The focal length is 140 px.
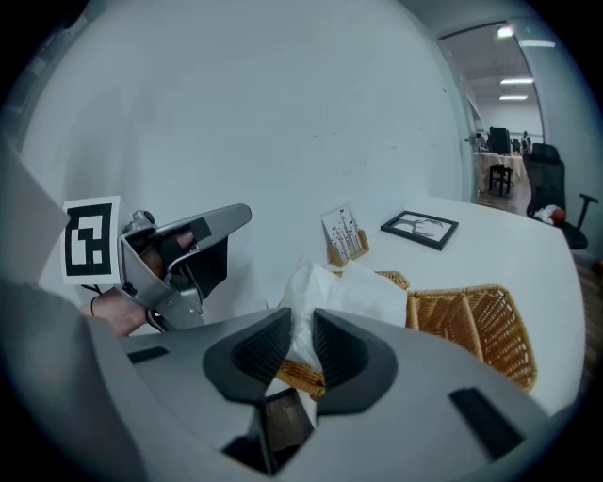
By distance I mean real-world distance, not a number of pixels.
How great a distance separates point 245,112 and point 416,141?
60.1 cm

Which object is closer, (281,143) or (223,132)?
(223,132)

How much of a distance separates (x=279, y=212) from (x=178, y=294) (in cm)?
22.7

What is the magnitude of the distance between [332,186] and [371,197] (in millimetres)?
141

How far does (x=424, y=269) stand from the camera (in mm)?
253

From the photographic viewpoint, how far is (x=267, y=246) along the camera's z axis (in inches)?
11.89

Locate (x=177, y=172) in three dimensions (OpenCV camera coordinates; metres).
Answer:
(-0.224, -0.121, 0.191)

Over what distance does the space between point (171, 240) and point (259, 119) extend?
26.4cm

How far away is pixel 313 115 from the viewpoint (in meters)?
0.251

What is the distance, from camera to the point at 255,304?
32.9 centimetres

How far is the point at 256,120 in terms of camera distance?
217 millimetres

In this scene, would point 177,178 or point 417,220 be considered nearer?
point 177,178

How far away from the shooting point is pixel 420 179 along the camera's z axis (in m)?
0.458

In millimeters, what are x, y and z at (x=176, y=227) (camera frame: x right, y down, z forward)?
(-109, -11, 99)

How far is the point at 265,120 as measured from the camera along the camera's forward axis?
22.2cm

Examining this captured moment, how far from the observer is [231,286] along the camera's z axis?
0.963ft

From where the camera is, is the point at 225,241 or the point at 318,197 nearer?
the point at 225,241
